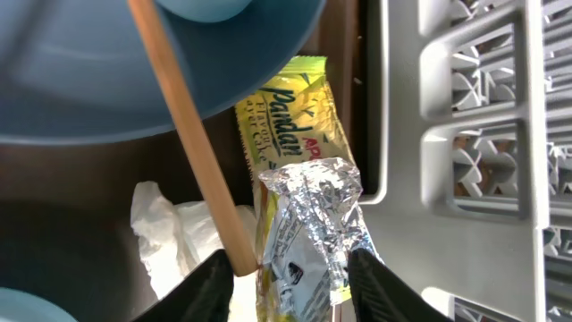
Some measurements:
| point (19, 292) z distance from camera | 111 millimeters |
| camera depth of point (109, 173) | 128 millimeters |
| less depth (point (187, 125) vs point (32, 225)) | Point (187, 125) |
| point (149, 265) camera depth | 122 millimeters |
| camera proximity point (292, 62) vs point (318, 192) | Point (318, 192) |
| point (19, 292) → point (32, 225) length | 25 millimeters |
